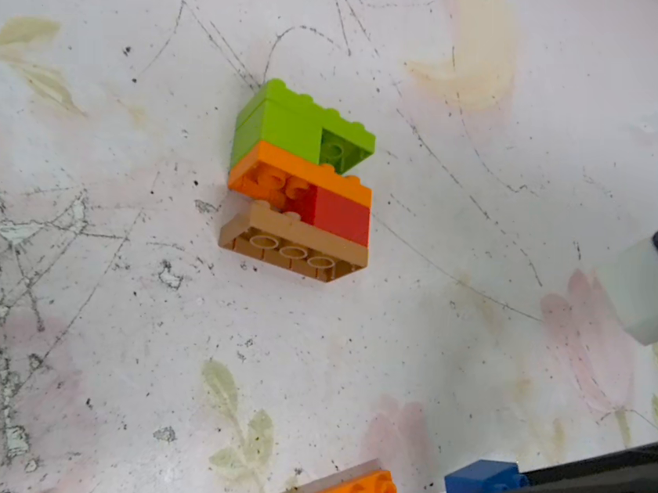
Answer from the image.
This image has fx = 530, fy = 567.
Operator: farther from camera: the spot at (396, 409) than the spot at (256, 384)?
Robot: yep
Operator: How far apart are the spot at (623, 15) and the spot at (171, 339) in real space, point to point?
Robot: 21.3 inches
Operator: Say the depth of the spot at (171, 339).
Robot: 8.6 inches
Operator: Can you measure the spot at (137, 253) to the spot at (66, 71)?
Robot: 3.1 inches
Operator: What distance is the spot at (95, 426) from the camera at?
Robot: 7.5 inches
